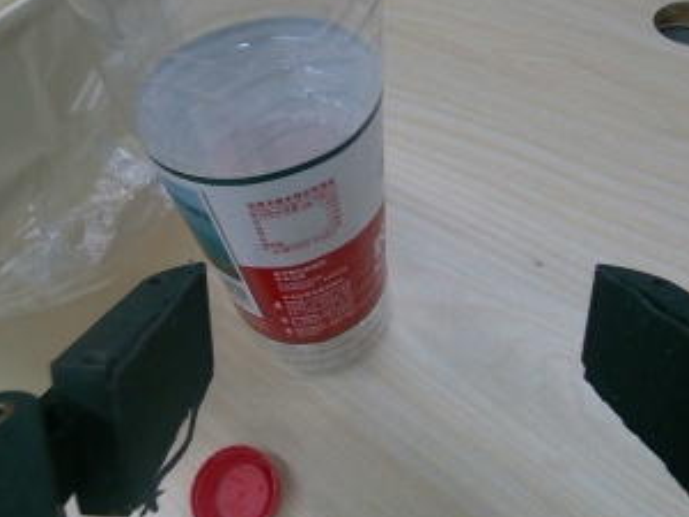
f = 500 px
Query: Locate the cap and estimate the distance from the camera (millimetres).
Result: (235, 490), 192 mm
Query: Identify whichever of the surface at (671, 67) and the bottle seen at (292, 212) lies farther from the camera.
Result: surface at (671, 67)
